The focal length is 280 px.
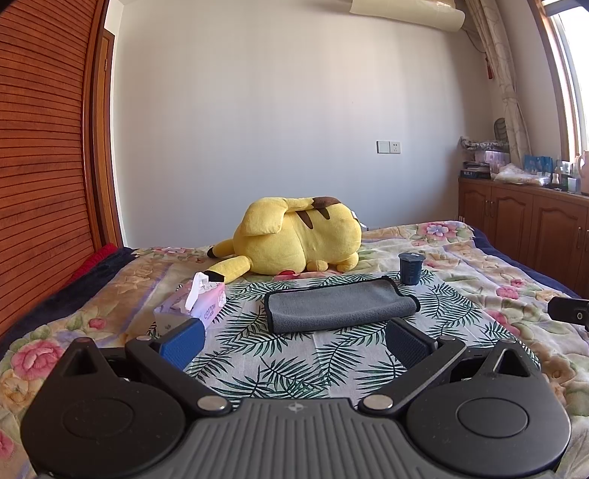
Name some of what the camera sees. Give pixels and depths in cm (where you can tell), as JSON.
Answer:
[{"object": "slatted wardrobe", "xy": [38, 164]}, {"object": "tissue box", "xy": [193, 304], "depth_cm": 46.2}, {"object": "dark blue cup", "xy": [410, 268], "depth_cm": 62.5}, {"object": "yellow plush toy", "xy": [295, 239], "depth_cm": 80.0}, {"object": "palm-leaf cloth", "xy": [295, 356], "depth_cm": 40.4}, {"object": "grey towel", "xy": [340, 305], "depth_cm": 54.9}]

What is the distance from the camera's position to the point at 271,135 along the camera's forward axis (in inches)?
66.85

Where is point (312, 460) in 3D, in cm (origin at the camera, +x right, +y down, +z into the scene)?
(0.3, 4.1, 4.0)

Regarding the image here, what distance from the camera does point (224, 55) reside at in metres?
1.54

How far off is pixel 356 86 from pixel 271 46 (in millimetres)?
625

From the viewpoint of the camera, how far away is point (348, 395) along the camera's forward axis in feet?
1.03

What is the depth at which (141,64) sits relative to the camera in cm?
149.3

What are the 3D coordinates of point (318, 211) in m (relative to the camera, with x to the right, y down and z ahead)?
(0.070, -0.082, 0.832)

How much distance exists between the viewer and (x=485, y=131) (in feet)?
5.66

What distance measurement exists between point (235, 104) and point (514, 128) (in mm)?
1866

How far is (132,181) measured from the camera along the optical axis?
170.3 cm

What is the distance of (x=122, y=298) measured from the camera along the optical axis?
1.977 ft

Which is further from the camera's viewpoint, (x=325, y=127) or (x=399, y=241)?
(x=325, y=127)

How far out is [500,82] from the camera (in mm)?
1323

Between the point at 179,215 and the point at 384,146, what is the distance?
1.45 meters

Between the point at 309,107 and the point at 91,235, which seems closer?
the point at 91,235

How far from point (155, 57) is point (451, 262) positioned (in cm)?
213.0

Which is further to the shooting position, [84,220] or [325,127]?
[325,127]
